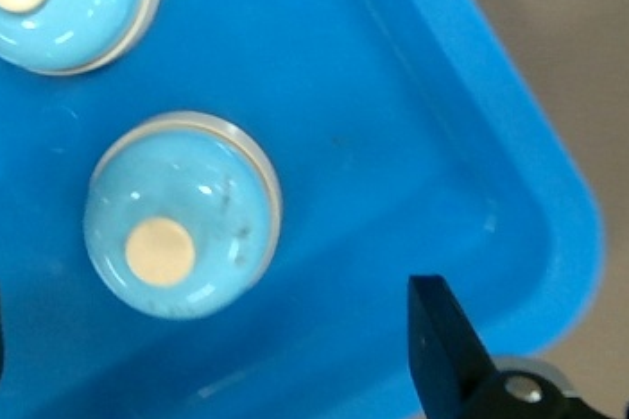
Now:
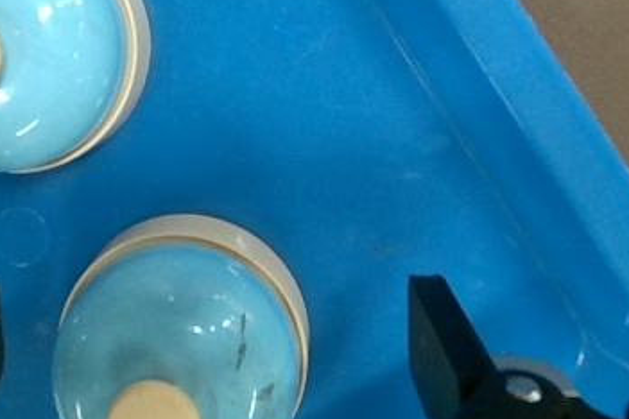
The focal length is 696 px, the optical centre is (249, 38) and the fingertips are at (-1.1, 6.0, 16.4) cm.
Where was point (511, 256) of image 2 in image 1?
[440, 150]
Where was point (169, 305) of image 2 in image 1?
[172, 169]
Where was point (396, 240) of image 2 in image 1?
[351, 135]
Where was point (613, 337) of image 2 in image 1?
[510, 208]
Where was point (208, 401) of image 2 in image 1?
[200, 234]
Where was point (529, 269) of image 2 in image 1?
[453, 157]
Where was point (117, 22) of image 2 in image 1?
out of view
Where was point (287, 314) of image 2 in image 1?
[262, 183]
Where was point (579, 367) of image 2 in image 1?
[486, 234]
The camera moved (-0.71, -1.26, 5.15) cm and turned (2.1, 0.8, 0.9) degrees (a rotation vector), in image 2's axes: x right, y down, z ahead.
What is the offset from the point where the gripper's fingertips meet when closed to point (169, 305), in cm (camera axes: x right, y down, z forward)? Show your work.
In image 1: (172, 169)
Lens distortion: small
Without the rotation = (172, 169) rotated by (-2.1, -0.8, -0.9) degrees = (164, 197)
Shift in y = 197 - 305 = -108 px
Pixels from centre = 197 - 38 = 159 px
Depth = (focal length · move down - pixels from centre · move ahead) / shift = (696 · (-1.26) - 159 · 5.15) / (-108) = (-876.96 - 818.85) / (-108) = -1695.81 / (-108) = 15.7 cm
Right of the camera = (x - centre x) · depth / focal length = (169 - 249) · 15.7 / 696 = -1.8 cm
Down from the camera = (y - centre y) · depth / focal length = (305 - 38) · 15.7 / 696 = 6.0 cm
From the fingertips = (right, down, depth) - fingertips = (-1.8, 6.0, 15.7) - (-1.1, 6.0, 16.4) = (-0.7, 0.0, -0.7) cm
Between the fingers? yes
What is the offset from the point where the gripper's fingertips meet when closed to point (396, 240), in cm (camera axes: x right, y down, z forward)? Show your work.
In image 1: (351, 135)
Lens distortion: small
Without the rotation = (351, 135) rotated by (-2.1, -0.8, -0.9) degrees = (343, 159)
Shift in y = 159 - 240 = -81 px
Pixels from centre = 159 - 38 = 121 px
Depth = (focal length · move down - pixels from centre · move ahead) / shift = (696 · (-1.26) - 121 · 5.15) / (-81) = (-876.96 - 623.15) / (-81) = -1500.11 / (-81) = 18.5 cm
Right of the camera = (x - centre x) · depth / focal length = (396 - 249) · 18.5 / 696 = 3.9 cm
Down from the camera = (y - centre y) · depth / focal length = (240 - 38) · 18.5 / 696 = 5.4 cm
From the fingertips = (right, down, depth) - fingertips = (3.9, 5.4, 18.5) - (-1.1, 6.0, 16.4) = (5.0, -0.6, 2.1) cm
Between the fingers? no
